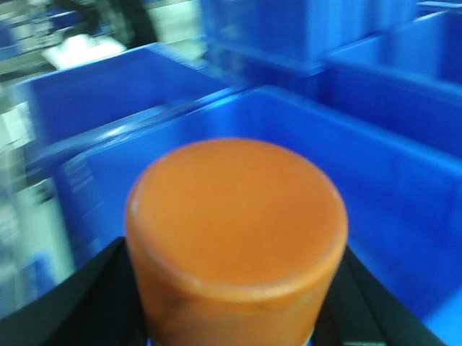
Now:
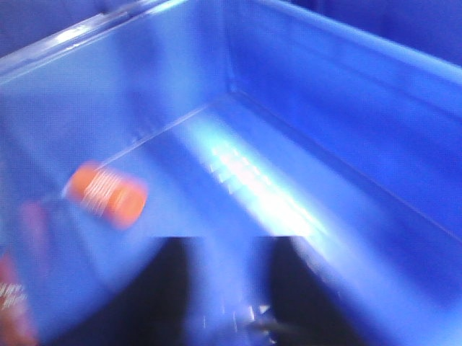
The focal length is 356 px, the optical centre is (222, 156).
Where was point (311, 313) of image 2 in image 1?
on the gripper
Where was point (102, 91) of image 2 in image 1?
hidden
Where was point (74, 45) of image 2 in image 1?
[141, 131]
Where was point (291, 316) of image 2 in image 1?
on the gripper
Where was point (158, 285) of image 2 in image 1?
on the gripper
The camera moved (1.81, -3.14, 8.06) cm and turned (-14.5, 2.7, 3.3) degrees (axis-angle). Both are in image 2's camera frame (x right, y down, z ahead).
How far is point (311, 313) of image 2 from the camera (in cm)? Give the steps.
Match in image 1: it moves with the camera, so can't triangulate
Depth: about 7.7 cm
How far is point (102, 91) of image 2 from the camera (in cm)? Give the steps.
Match in image 1: hidden, so can't triangulate
Depth: about 41.8 cm
